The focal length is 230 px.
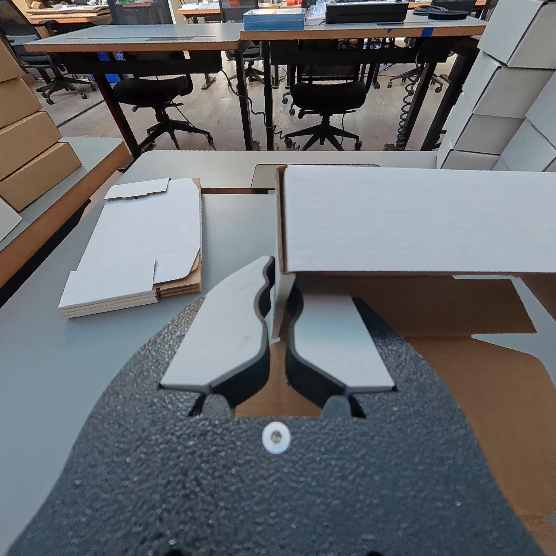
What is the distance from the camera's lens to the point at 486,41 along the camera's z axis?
1.113 feet

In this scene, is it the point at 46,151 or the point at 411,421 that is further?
the point at 46,151

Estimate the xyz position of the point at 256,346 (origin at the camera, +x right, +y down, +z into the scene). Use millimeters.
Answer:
(-7, 22, 73)

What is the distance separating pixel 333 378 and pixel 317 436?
0.02 metres

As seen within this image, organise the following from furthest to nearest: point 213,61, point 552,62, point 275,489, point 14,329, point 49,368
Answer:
point 213,61 → point 552,62 → point 14,329 → point 49,368 → point 275,489

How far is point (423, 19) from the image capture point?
1265 mm

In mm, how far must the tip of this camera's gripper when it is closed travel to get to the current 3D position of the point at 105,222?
340

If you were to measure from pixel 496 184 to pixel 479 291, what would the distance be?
0.13 m

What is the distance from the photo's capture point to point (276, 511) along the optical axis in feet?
0.13

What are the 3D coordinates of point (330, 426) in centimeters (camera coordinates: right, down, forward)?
(1.1, 3.2, 5.1)

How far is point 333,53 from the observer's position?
1.27 metres

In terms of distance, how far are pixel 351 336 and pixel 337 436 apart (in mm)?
34

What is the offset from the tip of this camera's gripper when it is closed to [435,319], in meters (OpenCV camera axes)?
(0.125, 0.044, 0.041)

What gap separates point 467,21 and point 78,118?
12.235 feet

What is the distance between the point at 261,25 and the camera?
1145mm

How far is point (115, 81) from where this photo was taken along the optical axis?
215.1cm

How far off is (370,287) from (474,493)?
15.9 centimetres

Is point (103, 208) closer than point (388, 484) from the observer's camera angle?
No

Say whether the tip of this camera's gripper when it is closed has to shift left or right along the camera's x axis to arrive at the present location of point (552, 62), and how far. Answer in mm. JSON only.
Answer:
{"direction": "right", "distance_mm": 339}

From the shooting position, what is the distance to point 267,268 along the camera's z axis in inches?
4.49

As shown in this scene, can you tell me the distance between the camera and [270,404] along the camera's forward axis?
0.683 feet

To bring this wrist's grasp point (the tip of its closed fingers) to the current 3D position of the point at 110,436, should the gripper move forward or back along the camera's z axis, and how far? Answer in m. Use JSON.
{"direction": "back", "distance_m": 0.091}

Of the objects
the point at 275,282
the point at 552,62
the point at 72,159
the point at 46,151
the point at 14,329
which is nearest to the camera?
the point at 275,282

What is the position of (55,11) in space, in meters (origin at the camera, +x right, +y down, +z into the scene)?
(-2.674, -3.207, 2.807)

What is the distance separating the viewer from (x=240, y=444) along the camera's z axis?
0.05 meters

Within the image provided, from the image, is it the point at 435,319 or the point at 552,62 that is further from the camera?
the point at 552,62
